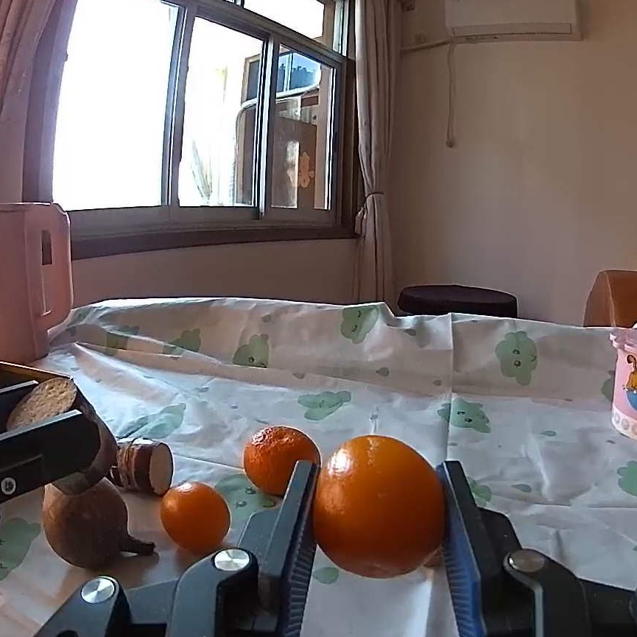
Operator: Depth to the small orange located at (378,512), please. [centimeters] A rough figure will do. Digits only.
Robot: 9
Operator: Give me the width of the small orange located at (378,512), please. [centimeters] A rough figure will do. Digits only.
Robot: 3
